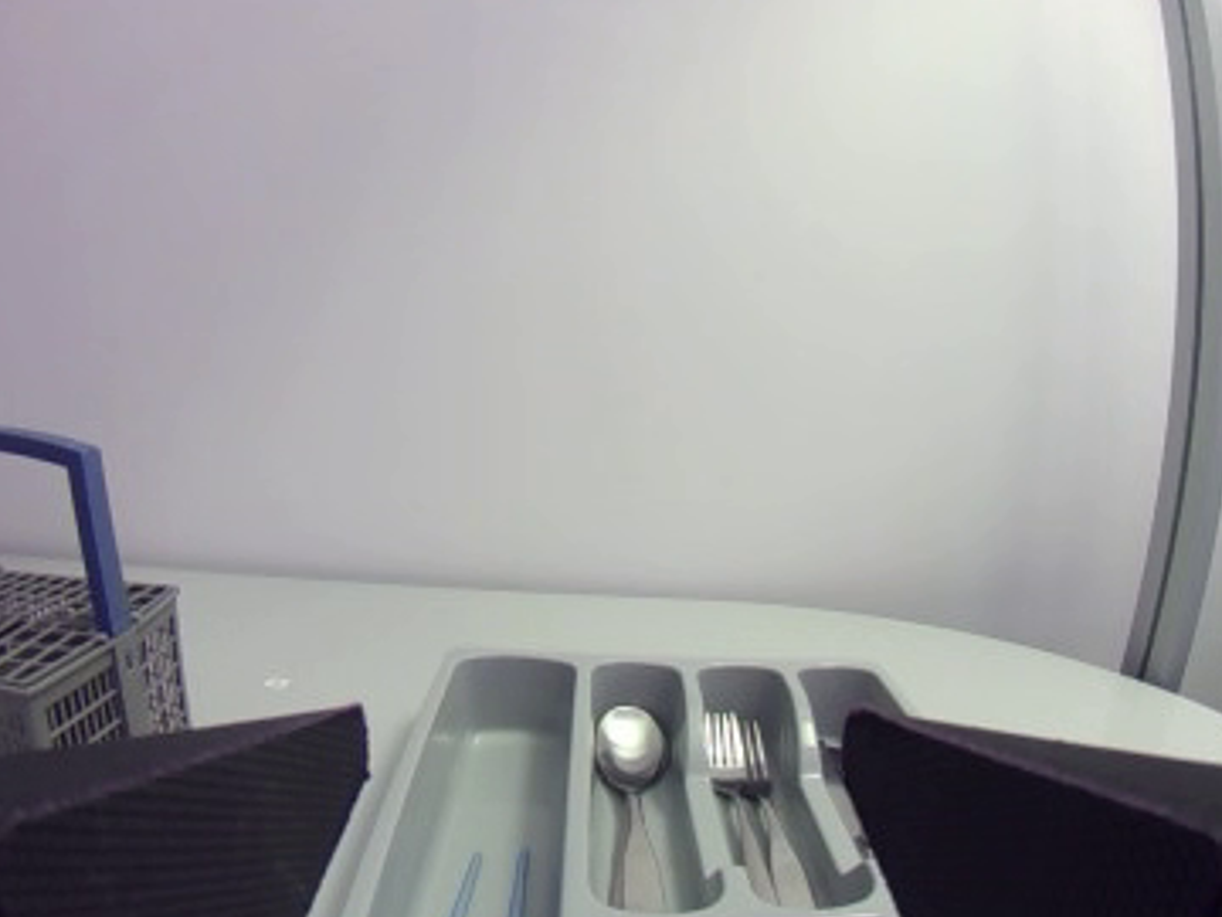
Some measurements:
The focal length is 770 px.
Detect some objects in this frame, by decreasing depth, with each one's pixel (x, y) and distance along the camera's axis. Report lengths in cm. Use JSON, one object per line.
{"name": "metal spoon", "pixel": [629, 748], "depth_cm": 44.9}
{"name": "metal fork", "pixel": [731, 776], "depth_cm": 44.1}
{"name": "metal fork", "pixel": [789, 877], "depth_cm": 35.1}

